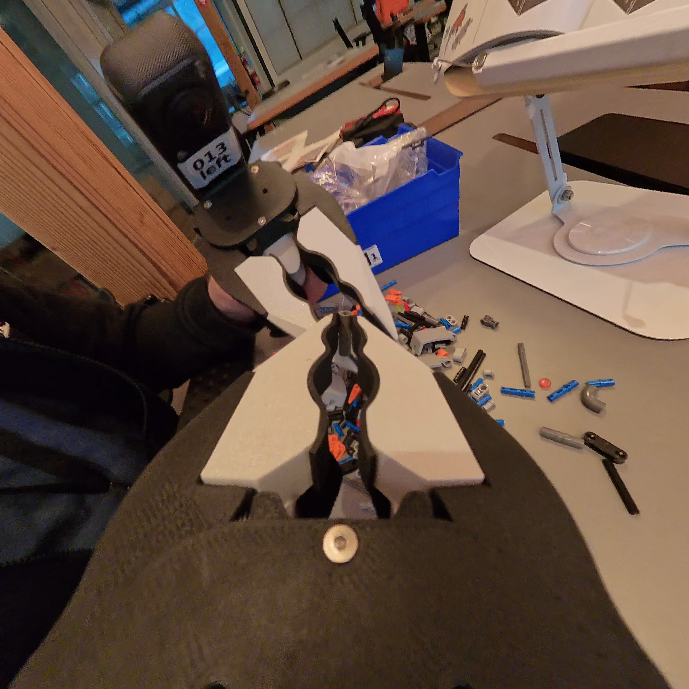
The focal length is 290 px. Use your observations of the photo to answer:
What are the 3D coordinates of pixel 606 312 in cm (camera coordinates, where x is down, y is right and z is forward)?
(-2.7, 22.2, 24.5)

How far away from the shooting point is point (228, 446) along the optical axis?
70mm

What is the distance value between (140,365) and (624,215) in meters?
0.592

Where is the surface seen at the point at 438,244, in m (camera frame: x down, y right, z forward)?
(-0.138, 0.131, 0.401)

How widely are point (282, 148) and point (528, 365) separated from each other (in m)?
1.221

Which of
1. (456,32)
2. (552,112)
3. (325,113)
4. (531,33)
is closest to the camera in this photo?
(531,33)

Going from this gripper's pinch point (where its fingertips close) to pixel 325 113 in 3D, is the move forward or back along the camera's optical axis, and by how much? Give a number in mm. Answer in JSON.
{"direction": "forward", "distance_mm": 1052}

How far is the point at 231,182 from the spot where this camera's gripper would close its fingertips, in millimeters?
132

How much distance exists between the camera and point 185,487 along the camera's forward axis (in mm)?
62

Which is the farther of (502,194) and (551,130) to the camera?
(502,194)

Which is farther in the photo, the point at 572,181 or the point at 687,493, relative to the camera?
the point at 572,181

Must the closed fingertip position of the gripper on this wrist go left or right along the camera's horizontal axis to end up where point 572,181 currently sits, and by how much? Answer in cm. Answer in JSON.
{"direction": "right", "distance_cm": 28.5}

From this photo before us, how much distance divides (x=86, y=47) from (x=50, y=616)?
510.0 centimetres

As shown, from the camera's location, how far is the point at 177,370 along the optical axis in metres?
0.395

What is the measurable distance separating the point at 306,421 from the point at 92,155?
0.800 metres

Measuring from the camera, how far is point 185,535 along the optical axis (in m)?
0.054

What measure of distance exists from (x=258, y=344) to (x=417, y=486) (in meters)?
0.389

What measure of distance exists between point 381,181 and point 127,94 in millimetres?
316

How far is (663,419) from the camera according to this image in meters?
0.190

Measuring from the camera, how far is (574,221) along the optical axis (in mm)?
316

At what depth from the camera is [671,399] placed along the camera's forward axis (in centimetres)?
19.4

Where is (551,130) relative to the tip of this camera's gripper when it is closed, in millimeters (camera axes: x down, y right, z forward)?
(-190, 197, 123)

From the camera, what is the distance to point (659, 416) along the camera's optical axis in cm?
19.2

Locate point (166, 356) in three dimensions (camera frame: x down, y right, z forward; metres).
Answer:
(0.016, -0.235, 0.382)

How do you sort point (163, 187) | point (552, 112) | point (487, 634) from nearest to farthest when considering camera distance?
point (487, 634) → point (552, 112) → point (163, 187)

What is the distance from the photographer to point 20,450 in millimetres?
243

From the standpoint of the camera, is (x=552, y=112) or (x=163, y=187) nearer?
(x=552, y=112)
